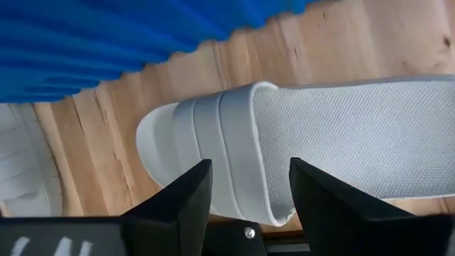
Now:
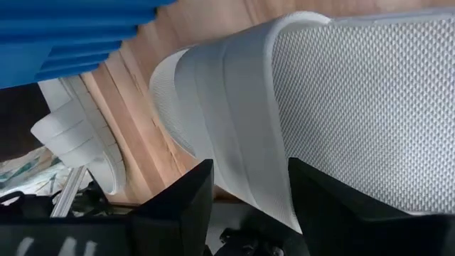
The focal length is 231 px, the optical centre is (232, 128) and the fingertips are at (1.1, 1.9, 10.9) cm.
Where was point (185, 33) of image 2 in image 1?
[169, 89]
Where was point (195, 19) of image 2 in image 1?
[179, 79]
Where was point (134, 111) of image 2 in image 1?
[93, 144]
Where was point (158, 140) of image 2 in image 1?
[116, 172]
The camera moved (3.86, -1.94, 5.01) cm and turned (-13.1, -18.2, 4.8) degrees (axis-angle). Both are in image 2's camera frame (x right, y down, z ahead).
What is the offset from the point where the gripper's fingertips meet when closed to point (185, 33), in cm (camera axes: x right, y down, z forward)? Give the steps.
In image 1: (169, 89)
Lens distortion: small
Without the rotation = (169, 89) rotated by (13.1, 18.2, -4.8) degrees = (237, 36)
Shift in x = 237 - 185 = 52 px
Pixels from centre = 237 - 232 = 5 px
Depth = (focal length * move right - pixels from centre * move ahead) / shift = (231 * 3.86 - 5 * 5.01) / 52 = (891.66 - 25.05) / 52 = 866.61 / 52 = 16.7 cm
Right of the camera = (x - centre x) * depth / focal length = (185 - 232) * 16.7 / 231 = -3.4 cm
Down from the camera = (y - centre y) * depth / focal length = (33 - 128) * 16.7 / 231 = -6.9 cm
From the fingertips = (right, down, depth) - fingertips = (-3.4, -6.9, 16.7) - (1.1, 1.9, 10.9) = (-4.5, -8.8, 5.8) cm
Between the fingers? no
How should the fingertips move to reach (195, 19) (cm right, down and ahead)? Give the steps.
In image 1: (179, 79)
Lens distortion: small
Without the rotation = (179, 79) rotated by (13.1, 18.2, -4.8) degrees = (246, 24)
Shift in x = 246 - 195 = 51 px
Pixels from centre = 246 - 232 = 14 px
Depth = (focal length * move right - pixels from centre * move ahead) / shift = (231 * 3.86 - 14 * 5.01) / 51 = (891.66 - 70.14) / 51 = 821.52 / 51 = 16.1 cm
Right of the camera = (x - centre x) * depth / focal length = (195 - 232) * 16.1 / 231 = -2.6 cm
Down from the camera = (y - centre y) * depth / focal length = (19 - 128) * 16.1 / 231 = -7.6 cm
From the fingertips = (right, down, depth) - fingertips = (-2.6, -7.6, 16.1) - (1.1, 1.9, 10.9) = (-3.7, -9.5, 5.2) cm
Between the fingers? no
